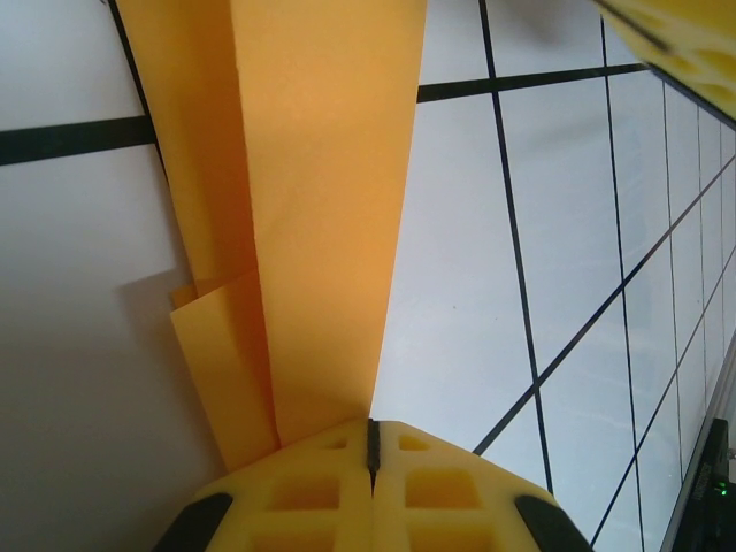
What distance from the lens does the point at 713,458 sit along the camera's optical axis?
1.306ft

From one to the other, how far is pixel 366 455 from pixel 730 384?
1.921 ft

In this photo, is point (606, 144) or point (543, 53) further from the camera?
point (606, 144)

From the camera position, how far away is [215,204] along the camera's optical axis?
6.8cm

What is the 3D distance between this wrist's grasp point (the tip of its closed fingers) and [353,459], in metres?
0.020

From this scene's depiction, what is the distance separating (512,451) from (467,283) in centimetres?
6.3

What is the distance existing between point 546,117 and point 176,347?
14.4 centimetres

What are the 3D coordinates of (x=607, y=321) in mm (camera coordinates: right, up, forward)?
(112, -20, 210)

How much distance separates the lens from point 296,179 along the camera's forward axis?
0.065m

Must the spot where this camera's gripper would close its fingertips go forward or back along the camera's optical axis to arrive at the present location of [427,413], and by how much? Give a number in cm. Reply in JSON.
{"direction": "forward", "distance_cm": 2.2}

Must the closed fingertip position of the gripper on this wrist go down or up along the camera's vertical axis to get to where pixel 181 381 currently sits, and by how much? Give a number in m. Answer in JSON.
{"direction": "up", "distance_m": 0.018}

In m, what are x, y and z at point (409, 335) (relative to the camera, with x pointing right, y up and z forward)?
(0.011, -0.014, 0.110)

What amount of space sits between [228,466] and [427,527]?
0.035m

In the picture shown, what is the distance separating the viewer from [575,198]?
0.582 ft

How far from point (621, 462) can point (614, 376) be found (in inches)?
2.00

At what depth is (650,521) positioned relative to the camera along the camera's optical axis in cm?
27.9

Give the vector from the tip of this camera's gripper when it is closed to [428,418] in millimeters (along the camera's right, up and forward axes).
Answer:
(15, -1, 22)

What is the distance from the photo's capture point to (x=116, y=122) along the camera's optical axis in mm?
63

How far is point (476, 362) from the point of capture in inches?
5.17

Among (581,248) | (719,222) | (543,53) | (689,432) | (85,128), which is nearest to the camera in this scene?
(85,128)

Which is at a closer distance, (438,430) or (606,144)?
(438,430)

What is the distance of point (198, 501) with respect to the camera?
6.3 centimetres

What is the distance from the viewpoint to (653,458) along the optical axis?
11.03 inches

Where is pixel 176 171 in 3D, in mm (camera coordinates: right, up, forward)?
(-28, 16, 67)

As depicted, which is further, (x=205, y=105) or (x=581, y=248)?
(x=581, y=248)

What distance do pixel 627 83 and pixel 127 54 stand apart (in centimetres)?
23.2

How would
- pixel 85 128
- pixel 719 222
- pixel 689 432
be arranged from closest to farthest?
pixel 85 128
pixel 689 432
pixel 719 222
